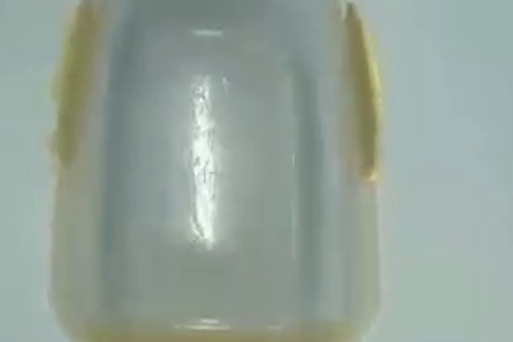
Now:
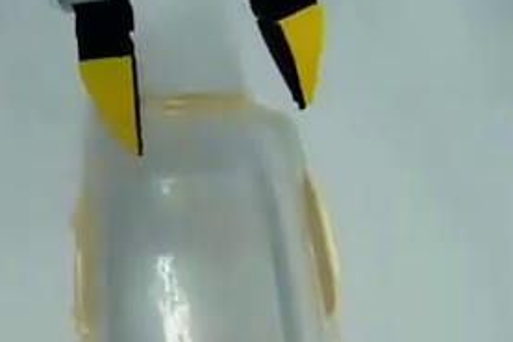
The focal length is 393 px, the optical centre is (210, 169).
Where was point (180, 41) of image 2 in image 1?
out of view
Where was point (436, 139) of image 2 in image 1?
[492, 29]
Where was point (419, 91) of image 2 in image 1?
out of view
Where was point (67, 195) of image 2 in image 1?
[77, 24]
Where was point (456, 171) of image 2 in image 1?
[511, 68]
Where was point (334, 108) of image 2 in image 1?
out of view
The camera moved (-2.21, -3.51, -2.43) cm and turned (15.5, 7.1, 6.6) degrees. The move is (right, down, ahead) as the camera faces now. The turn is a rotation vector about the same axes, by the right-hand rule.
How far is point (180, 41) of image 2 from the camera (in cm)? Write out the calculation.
Same point in image 1: out of view, so can't triangulate
Depth by eye ≈ 33.5 cm
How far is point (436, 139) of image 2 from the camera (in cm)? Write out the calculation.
Same point in image 1: (492, 29)
Lens distortion: too large to triangulate
Depth by eye ≈ 30.3 cm
